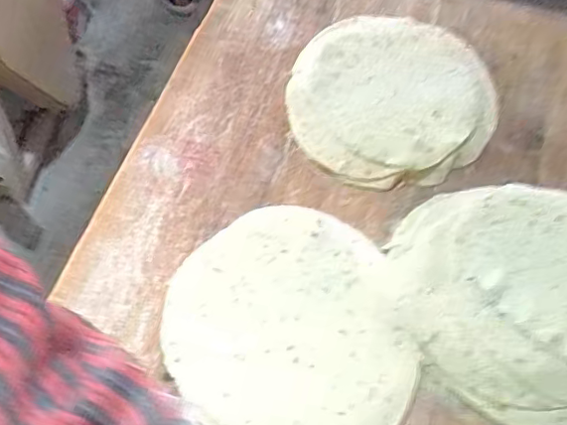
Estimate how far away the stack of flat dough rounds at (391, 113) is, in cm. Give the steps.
Edges: (284, 102), (498, 102)
Real size ≈ 17.1 cm
Apparent size = 498 - 284 = 214 px
Focal length ≈ 590 px
Distance = focal length × real size / apparent size = 590 × 17.1 / 214 = 47.1 cm
